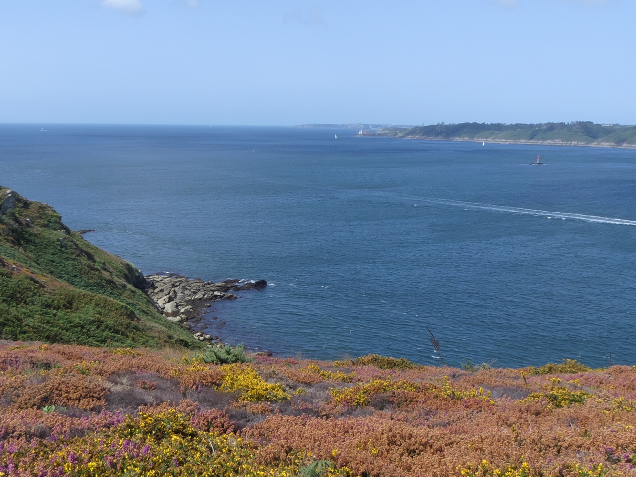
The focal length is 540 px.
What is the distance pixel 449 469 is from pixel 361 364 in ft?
60.0

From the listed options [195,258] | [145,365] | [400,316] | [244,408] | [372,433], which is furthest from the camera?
[195,258]

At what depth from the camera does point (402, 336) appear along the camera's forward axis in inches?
2050

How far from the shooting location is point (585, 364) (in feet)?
154

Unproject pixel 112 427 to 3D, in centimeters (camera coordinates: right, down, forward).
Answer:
(-355, 327, 874)

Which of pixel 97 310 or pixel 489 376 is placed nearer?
pixel 489 376

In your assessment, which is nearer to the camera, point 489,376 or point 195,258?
point 489,376

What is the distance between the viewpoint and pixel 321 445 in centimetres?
903

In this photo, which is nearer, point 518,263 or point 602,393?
point 602,393

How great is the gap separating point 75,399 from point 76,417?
1302 mm

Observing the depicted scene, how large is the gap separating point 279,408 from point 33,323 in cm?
2462

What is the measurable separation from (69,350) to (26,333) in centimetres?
1465

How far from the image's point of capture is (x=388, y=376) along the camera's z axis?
19.8 m

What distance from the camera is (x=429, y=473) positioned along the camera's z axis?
8.16m

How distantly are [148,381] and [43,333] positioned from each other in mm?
21089

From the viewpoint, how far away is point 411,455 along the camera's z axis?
30.2 ft

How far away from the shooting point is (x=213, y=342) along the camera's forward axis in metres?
47.6

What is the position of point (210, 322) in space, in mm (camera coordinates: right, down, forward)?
(-11000, 8658, 53790)

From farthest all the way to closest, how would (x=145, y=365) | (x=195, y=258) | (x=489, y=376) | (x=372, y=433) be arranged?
(x=195, y=258)
(x=489, y=376)
(x=145, y=365)
(x=372, y=433)

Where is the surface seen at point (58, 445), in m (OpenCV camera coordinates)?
(-3.95, 3.17, 7.60)

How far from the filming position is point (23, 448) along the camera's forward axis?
722 centimetres

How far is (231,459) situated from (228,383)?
5479mm

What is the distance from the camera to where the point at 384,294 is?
64.2m
